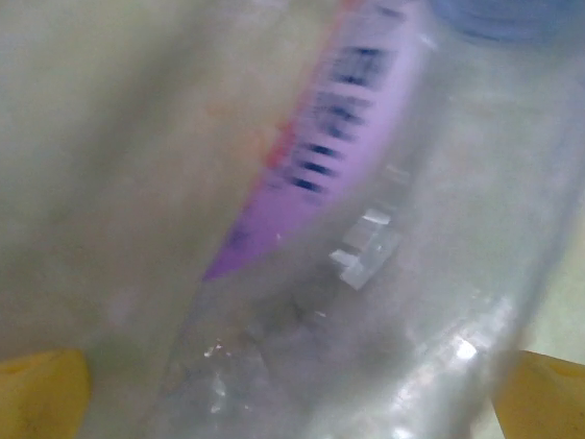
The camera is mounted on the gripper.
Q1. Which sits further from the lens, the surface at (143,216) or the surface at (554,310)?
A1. The surface at (554,310).

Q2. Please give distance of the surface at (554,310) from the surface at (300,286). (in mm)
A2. Approximately 78 mm.

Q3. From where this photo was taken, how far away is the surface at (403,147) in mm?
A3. Approximately 110 mm.

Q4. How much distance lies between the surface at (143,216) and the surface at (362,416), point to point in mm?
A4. Approximately 77 mm.

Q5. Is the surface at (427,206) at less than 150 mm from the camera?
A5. Yes.

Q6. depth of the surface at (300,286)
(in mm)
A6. Approximately 105 mm.

